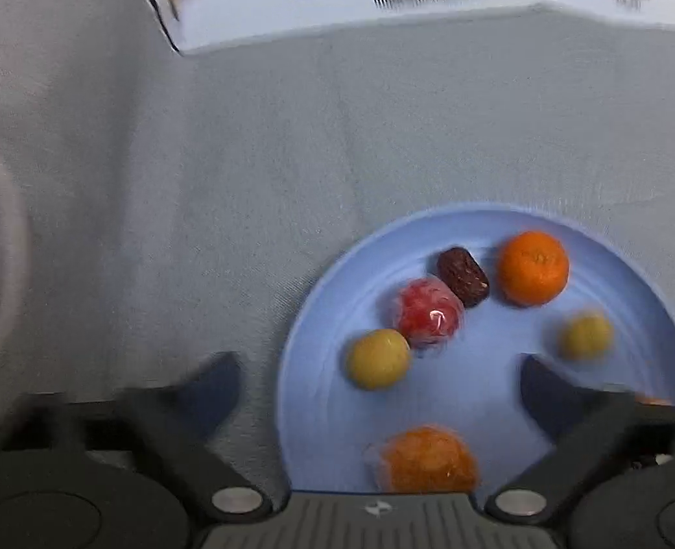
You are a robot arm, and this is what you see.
I want to know how far the point at (398, 346) is from the camera.
21.0cm.
how far away is the point at (395, 432) from the camera in this shot
20.7cm, roughly.
distance camera the point at (457, 21)
Its depth is about 36.1cm.
Next: the point at (96, 436) or the point at (482, 300), which is closer to the camera?
That would be the point at (96, 436).
Next: depth of the point at (258, 3) minus depth of the point at (434, 500).
31.9cm, approximately.
Work out how far the point at (482, 300) is from the point at (457, 21).
I get 26.5cm.
How far do you reckon the point at (398, 346) is from the point at (96, 436)?
Roughly 14.7cm in a straight line.
